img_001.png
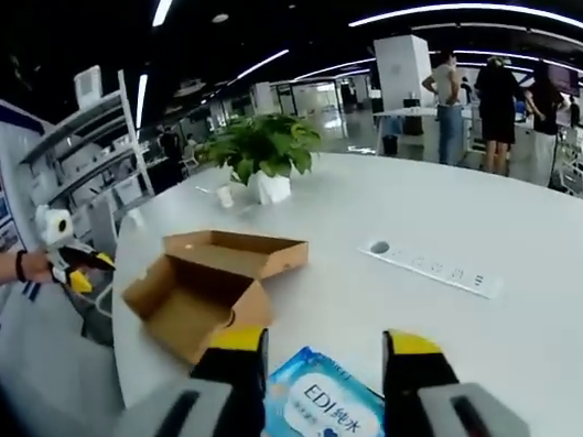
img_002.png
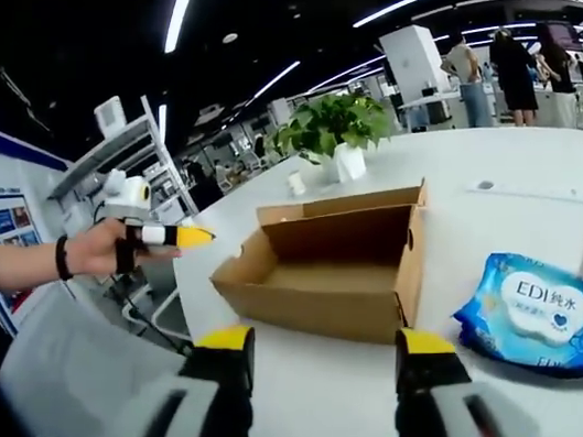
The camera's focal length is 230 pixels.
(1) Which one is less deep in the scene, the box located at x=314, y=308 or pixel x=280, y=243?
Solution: box located at x=314, y=308
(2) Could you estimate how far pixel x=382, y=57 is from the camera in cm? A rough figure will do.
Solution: 466
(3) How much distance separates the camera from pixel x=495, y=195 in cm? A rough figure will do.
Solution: 32
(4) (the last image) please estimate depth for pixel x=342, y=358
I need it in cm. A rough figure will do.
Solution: 22
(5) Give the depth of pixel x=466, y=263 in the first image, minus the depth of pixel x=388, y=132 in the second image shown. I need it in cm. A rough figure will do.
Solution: -29
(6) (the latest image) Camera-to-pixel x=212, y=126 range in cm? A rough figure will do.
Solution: 543
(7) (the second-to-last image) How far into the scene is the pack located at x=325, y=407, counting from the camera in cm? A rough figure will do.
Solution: 18
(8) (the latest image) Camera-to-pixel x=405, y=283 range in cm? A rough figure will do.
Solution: 18
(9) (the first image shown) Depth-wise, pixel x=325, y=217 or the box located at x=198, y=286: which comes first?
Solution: box located at x=198, y=286
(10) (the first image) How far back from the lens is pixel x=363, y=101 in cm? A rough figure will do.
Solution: 534
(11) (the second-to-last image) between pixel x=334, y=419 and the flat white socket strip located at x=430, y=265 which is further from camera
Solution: flat white socket strip located at x=430, y=265
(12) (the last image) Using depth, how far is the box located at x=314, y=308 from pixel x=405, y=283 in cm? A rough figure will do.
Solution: 10
